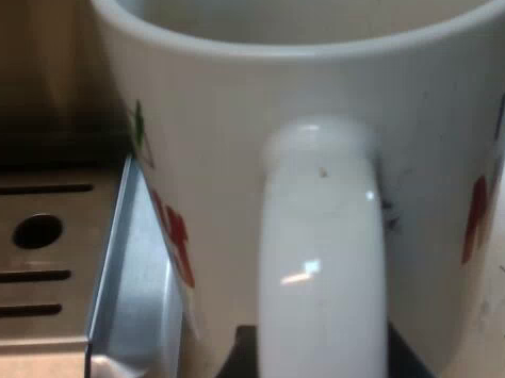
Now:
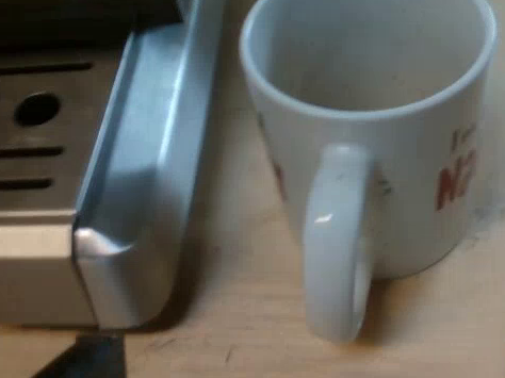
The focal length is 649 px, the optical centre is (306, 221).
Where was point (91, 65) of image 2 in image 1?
[91, 186]
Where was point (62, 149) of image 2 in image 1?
[69, 273]
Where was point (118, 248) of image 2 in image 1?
[133, 375]
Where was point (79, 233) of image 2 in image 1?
[93, 360]
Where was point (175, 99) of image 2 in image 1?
hidden
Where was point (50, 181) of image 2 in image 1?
[59, 307]
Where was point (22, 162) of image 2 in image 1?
[27, 287]
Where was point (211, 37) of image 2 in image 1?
hidden
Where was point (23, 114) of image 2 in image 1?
[24, 236]
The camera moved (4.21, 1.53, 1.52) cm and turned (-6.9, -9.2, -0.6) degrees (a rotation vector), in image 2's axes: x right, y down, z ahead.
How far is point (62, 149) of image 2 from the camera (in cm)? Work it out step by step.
Match in image 1: (69, 273)
Lens distortion: small
With the camera's turn undone = (69, 273) rotated by (6.9, 9.2, 0.6) degrees = (182, 192)
Shift in x = 182 - 62 = 120 px
Pixels from centre = 182 - 306 = -124 px
Depth = (focal length · move right - pixels from centre · move ahead) / shift = (649 · 4.21 - (-124) · 1.52) / 120 = (2732.29 - (-188.48)) / 120 = 2920.77 / 120 = 24.3 cm
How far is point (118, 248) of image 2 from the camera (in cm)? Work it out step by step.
Match in image 1: (133, 375)
Lens distortion: small
With the camera's turn undone = (133, 375) rotated by (6.9, 9.2, 0.6) degrees = (242, 290)
Shift in x = 242 - 118 = 124 px
Pixels from centre = 242 - 306 = -64 px
Depth = (focal length · move right - pixels from centre · move ahead) / shift = (649 · 4.21 - (-64) · 1.52) / 124 = (2732.29 - (-97.28)) / 124 = 2829.57 / 124 = 22.8 cm
